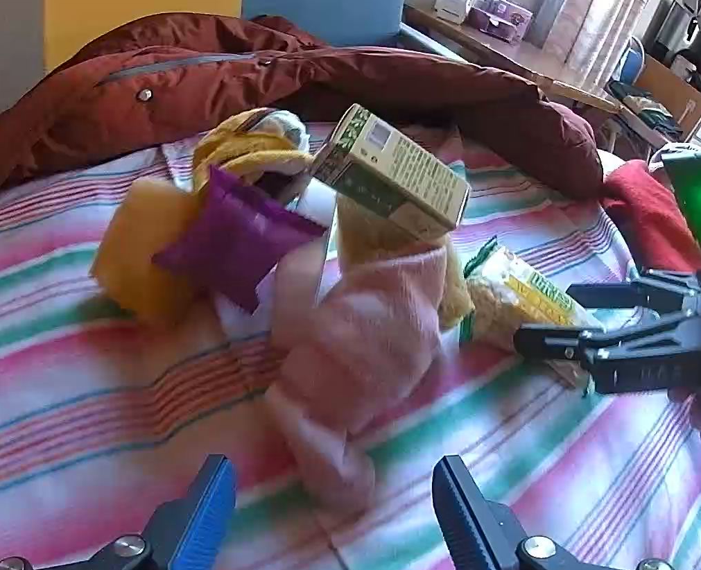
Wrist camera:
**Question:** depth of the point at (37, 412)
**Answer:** around 15.6cm

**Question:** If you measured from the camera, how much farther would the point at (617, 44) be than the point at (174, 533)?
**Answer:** around 115.2cm

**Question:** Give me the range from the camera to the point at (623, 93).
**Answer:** around 139.9cm

